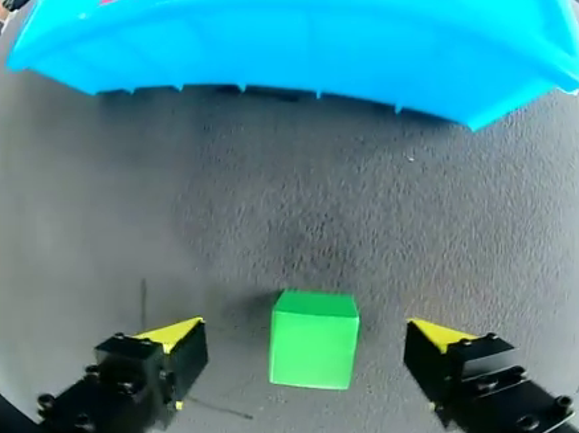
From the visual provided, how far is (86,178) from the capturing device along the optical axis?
13.7cm

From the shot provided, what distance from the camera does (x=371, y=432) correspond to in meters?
0.11

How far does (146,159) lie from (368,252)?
0.387 feet

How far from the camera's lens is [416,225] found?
0.359 feet

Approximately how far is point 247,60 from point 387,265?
0.324 ft

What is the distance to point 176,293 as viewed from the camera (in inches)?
5.03

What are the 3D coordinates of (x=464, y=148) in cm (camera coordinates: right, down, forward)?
(7.7, -3.1, 10.5)

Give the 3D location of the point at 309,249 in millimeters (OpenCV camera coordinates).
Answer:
(8, 14, 117)

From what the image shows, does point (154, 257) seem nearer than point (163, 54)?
No

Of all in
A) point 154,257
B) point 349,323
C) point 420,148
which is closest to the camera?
point 349,323

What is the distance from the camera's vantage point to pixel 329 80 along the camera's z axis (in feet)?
0.32

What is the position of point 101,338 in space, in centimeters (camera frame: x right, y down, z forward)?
(-12.4, 7.6, 13.9)

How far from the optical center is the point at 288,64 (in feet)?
0.30

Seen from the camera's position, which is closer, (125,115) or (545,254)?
(545,254)

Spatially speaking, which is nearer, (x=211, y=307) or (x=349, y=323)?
(x=349, y=323)

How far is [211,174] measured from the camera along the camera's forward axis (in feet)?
0.41

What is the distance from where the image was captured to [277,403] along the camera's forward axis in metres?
0.12

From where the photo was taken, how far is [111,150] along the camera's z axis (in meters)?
0.13

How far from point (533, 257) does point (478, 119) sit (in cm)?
7.4

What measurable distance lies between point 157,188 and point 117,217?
0.03m

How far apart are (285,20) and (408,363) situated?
12.6 centimetres

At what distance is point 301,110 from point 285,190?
0.04 metres

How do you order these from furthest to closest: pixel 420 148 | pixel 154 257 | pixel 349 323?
pixel 154 257, pixel 420 148, pixel 349 323
